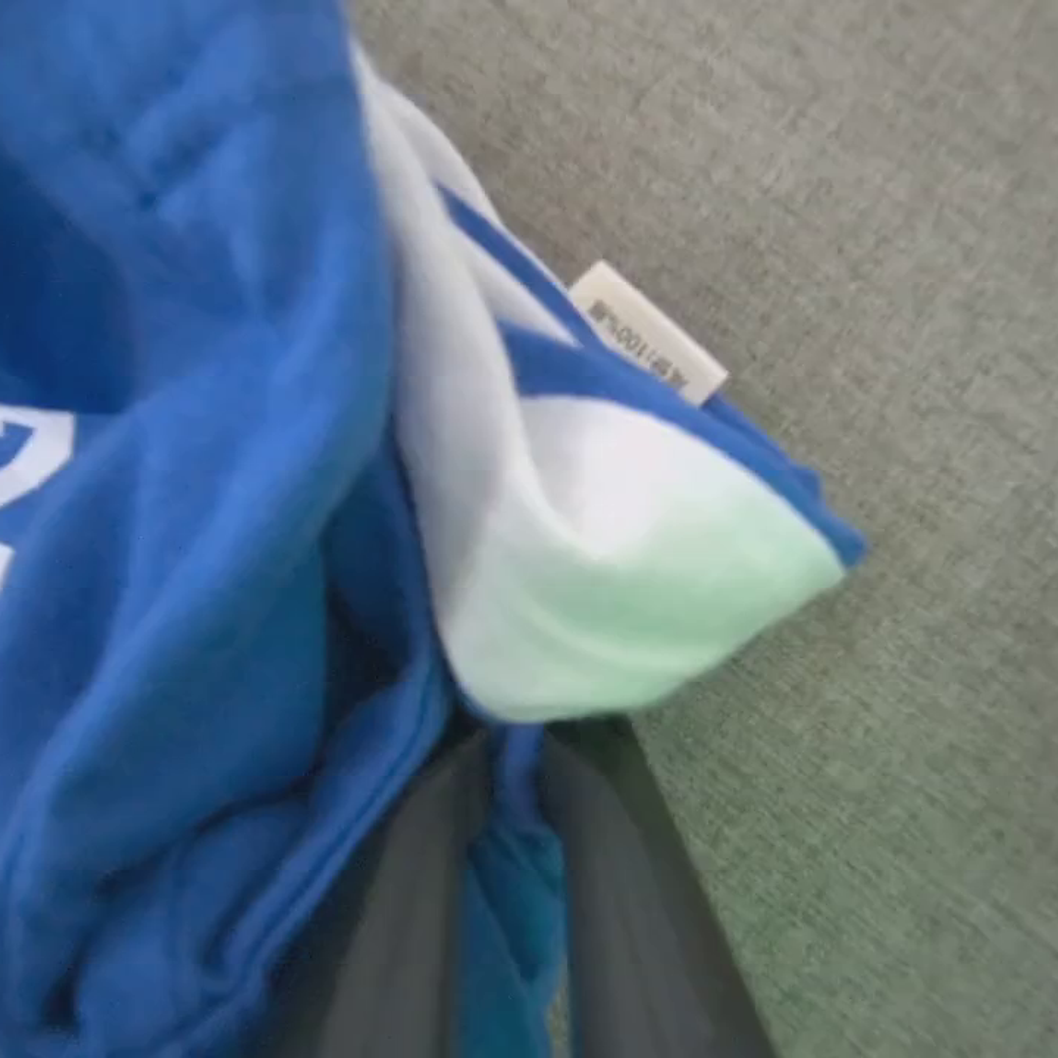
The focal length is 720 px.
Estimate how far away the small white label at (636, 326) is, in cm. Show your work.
True span ~ 3.3 cm
Edge pixels: (579, 276), (713, 395)
Span in the image = sqrt((713 - 579)**2 + (395 - 276)**2) = 179 px
Distance = focal length * true span / span in the image = 720 * 3.3 / 179 = 13.3 cm
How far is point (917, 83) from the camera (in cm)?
13.2
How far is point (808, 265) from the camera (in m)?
0.129
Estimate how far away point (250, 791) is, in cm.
7.9
